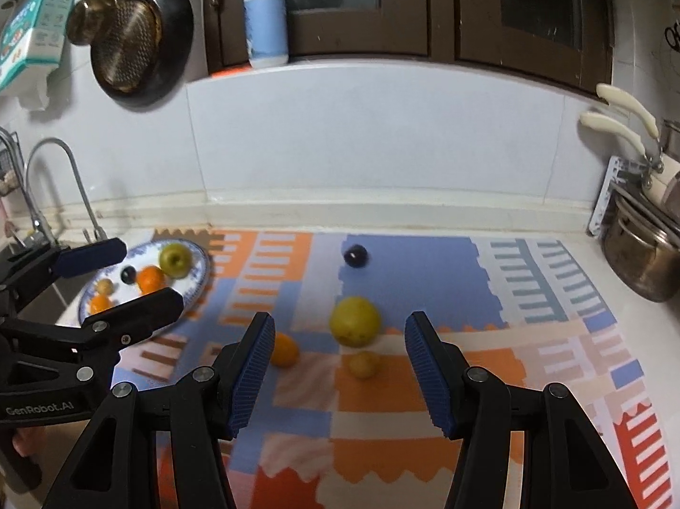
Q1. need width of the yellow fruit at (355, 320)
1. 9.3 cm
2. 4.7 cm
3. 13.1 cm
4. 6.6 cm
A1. 2.

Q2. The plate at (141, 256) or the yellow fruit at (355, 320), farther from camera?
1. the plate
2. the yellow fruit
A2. 1.

